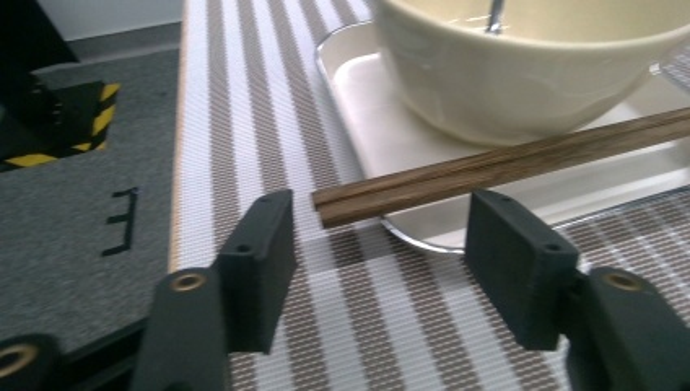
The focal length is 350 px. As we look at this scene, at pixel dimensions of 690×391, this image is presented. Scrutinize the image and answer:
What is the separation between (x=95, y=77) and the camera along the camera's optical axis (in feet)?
4.160

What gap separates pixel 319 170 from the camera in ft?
0.551

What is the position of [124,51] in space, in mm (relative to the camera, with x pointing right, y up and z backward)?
(-897, 584, -1418)

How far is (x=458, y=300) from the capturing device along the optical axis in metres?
0.128

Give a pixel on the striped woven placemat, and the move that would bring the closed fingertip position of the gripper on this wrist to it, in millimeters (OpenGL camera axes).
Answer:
(244, 98), offset (-67, 63, -89)

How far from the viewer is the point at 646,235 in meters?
0.139

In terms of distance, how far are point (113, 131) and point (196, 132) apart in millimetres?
1121

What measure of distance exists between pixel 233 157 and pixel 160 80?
4.185 feet

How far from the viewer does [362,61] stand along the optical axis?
21.1 cm

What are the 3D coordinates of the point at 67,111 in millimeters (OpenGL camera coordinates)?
(-905, 273, -1137)

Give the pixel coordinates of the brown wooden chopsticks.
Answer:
(505, 166)

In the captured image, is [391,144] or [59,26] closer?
[391,144]

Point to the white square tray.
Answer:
(366, 114)

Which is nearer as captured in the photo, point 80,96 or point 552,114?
point 552,114

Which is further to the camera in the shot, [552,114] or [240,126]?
[240,126]

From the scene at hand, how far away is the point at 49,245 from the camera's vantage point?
2.819ft

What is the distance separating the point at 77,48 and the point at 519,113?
173.3 centimetres

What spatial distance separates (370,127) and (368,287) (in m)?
0.082

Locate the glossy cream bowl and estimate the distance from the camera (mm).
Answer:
[519, 74], 106 mm

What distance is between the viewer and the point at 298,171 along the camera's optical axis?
0.168 metres

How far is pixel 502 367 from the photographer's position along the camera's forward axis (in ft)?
0.376
